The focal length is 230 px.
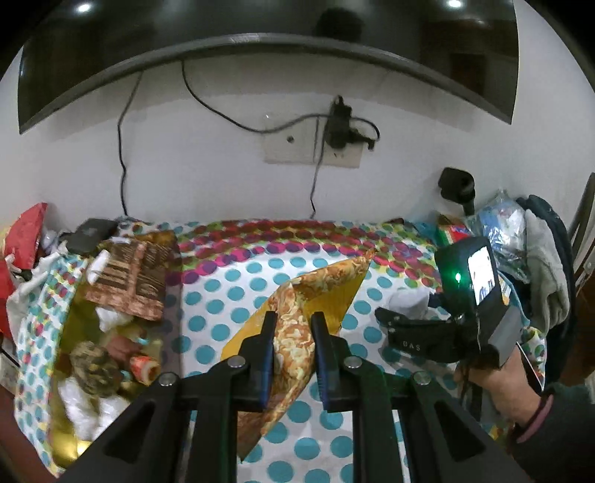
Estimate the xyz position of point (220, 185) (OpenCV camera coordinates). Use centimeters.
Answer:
(-13.3, -13.0, 38.9)

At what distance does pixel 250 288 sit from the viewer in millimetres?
310

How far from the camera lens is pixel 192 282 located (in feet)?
1.014

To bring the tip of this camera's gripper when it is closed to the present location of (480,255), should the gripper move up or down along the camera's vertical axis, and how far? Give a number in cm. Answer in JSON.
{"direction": "up", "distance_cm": 3.5}

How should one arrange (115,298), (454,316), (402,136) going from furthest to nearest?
1. (402,136)
2. (115,298)
3. (454,316)

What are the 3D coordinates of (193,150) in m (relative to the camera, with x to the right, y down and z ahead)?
(-0.173, -0.184, 0.339)

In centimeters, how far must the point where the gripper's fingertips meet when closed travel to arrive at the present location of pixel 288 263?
22.3

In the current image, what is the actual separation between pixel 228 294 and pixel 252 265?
0.210 ft

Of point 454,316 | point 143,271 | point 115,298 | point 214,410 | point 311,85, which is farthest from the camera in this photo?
point 311,85

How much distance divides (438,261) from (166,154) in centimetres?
43.5

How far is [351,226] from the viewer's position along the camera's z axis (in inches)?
17.46

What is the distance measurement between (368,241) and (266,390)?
0.380 metres

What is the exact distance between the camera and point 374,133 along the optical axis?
1.119 ft

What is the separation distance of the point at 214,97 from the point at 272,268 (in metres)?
0.294

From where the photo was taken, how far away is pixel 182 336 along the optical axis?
0.790 feet

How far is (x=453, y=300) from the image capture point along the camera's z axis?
15.9cm

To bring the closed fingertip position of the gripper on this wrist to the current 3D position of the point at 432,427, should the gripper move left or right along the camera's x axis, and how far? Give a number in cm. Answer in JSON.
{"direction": "right", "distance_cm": 4.0}

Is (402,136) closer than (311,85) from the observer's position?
No

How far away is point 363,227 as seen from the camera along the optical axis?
1.457 ft

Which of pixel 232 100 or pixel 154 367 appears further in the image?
pixel 232 100

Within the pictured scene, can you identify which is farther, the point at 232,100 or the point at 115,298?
the point at 232,100

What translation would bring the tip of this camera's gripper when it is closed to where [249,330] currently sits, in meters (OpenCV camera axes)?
(-0.027, 0.011, 0.003)

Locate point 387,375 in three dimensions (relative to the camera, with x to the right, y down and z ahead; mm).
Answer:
(36, 45, 73)

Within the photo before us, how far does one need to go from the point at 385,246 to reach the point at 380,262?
0.054 m

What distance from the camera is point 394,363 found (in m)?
0.231

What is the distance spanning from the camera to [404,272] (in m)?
0.351

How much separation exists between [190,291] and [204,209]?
18.9 cm
